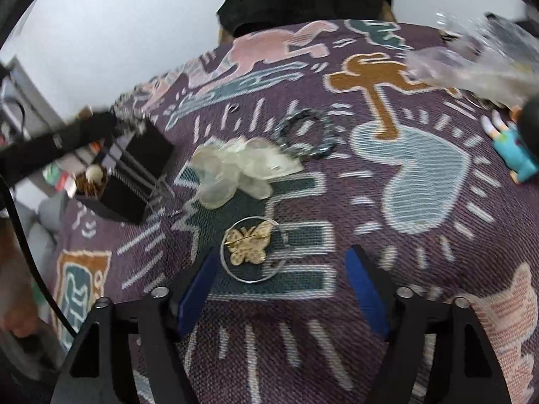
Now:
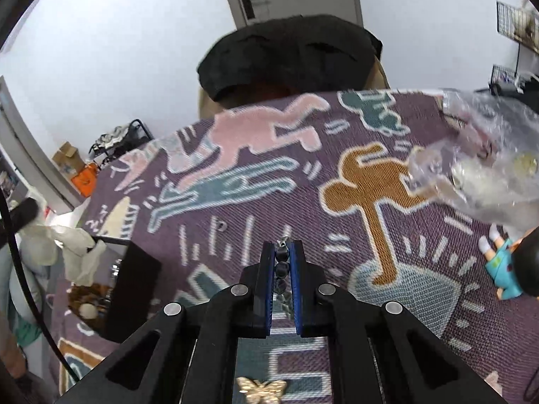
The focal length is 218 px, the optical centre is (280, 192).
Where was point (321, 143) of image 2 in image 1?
[329, 52]
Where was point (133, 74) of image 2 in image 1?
[152, 35]
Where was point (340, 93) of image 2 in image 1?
[348, 20]
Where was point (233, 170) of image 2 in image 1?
[248, 74]
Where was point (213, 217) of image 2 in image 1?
[226, 105]
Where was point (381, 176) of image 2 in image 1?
[382, 69]
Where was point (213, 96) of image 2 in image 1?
[232, 31]
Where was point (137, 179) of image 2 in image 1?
[158, 100]
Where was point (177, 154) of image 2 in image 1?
[197, 74]
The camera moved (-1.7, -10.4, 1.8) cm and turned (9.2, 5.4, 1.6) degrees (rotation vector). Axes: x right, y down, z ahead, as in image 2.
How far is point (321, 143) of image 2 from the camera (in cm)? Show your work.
Same point in image 1: (329, 52)
Lens distortion: too large to triangulate
Estimated depth: about 31.3 cm
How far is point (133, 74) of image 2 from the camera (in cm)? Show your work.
Same point in image 1: (152, 35)
Lens distortion: too large to triangulate
Estimated depth: about 121.6 cm
